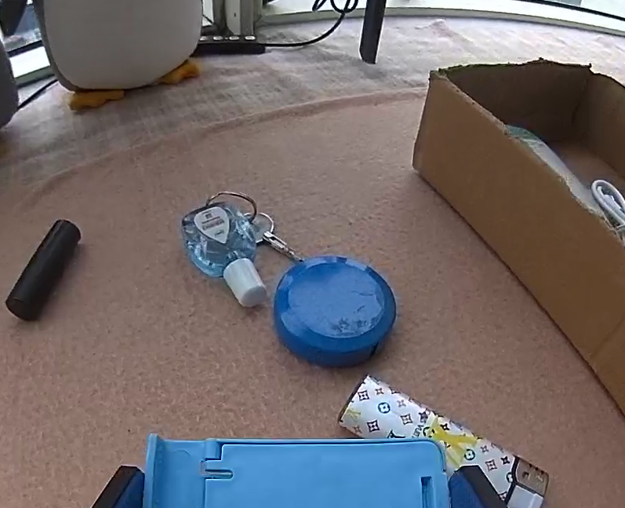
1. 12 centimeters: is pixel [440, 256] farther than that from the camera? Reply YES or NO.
YES
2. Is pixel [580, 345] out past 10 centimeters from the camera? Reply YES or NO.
YES
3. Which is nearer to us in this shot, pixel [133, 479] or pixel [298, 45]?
pixel [133, 479]
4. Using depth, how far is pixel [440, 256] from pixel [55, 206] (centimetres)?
approximately 20.7 centimeters
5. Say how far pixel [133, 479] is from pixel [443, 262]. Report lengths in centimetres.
approximately 17.3 centimeters
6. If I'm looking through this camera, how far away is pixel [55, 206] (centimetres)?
approximately 24.3 centimeters
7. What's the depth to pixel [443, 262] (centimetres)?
approximately 22.6 centimeters
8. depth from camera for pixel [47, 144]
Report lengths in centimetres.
approximately 29.2 centimeters
